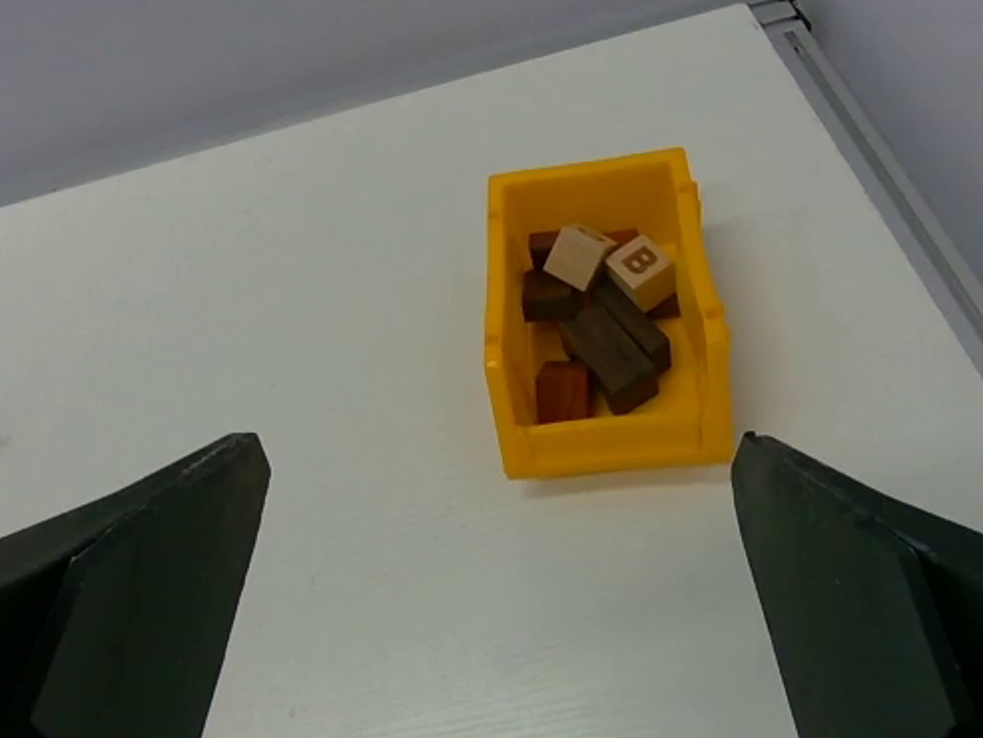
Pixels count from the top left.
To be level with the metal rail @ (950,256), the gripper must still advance 27.5 centimetres.
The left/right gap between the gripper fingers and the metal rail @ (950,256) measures 27.9 centimetres right.
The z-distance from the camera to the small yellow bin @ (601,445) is 40.6 centimetres.
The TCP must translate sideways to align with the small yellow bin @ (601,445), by 5.5 centimetres right.
